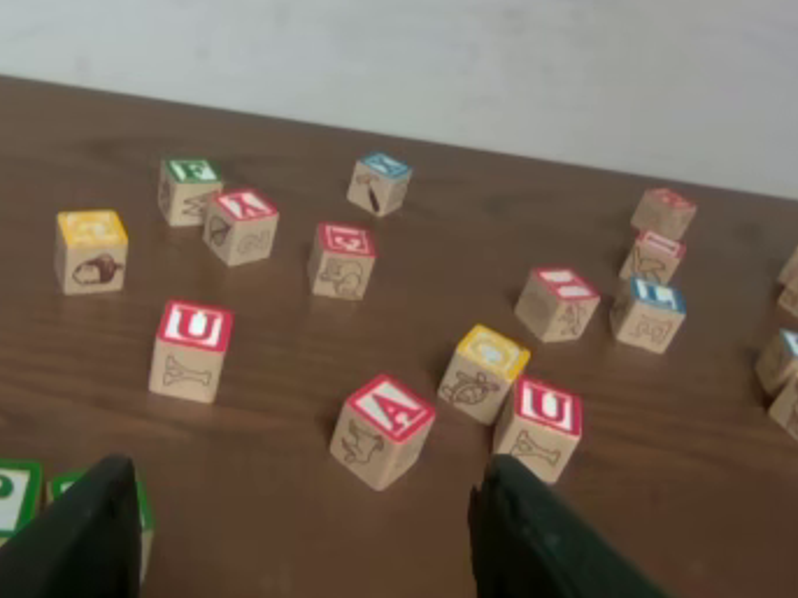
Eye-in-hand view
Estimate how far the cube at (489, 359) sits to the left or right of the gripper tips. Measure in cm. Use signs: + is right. +9.0
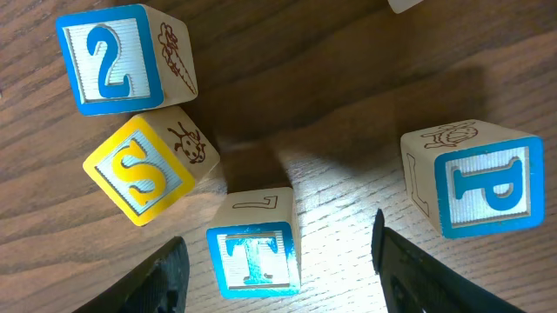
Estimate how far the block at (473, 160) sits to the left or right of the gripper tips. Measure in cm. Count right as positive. +6.0
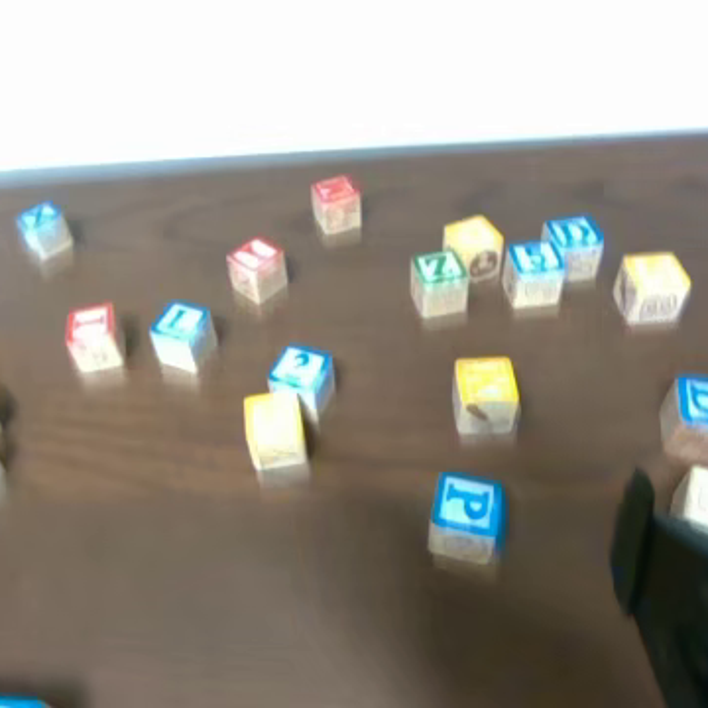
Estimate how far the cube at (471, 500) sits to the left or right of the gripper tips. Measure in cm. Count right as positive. +8.8
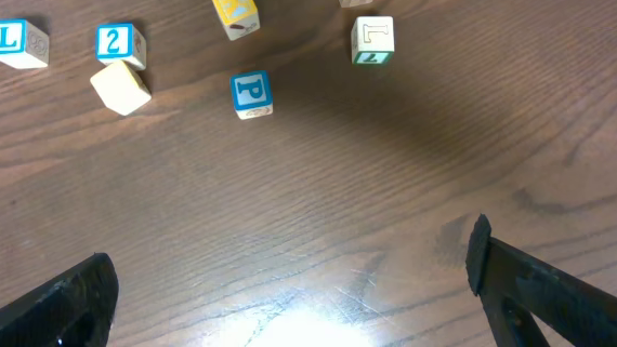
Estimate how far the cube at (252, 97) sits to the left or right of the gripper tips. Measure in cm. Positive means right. -2.9
